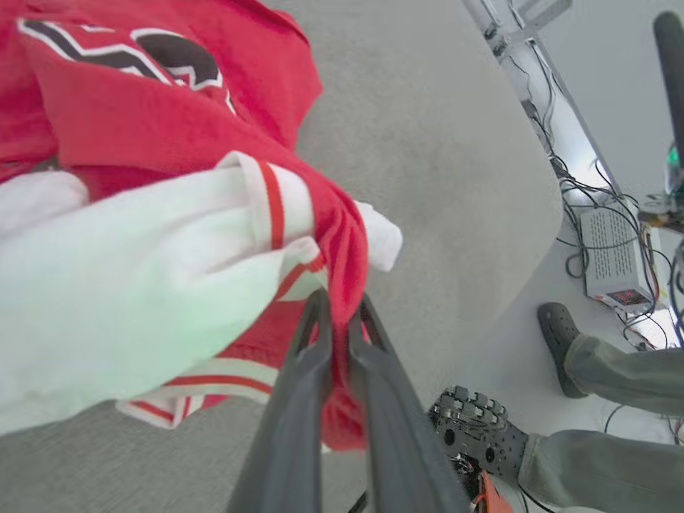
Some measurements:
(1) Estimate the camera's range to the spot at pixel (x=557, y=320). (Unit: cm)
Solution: 95.3cm.
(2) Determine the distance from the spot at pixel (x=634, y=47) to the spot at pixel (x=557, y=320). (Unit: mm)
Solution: 891mm.
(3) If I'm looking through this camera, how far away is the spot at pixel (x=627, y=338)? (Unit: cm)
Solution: 117.6cm.
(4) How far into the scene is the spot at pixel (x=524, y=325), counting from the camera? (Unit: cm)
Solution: 92.2cm.
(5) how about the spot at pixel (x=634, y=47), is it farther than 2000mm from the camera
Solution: No.
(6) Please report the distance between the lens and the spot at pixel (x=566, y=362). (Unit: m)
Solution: 0.917m.
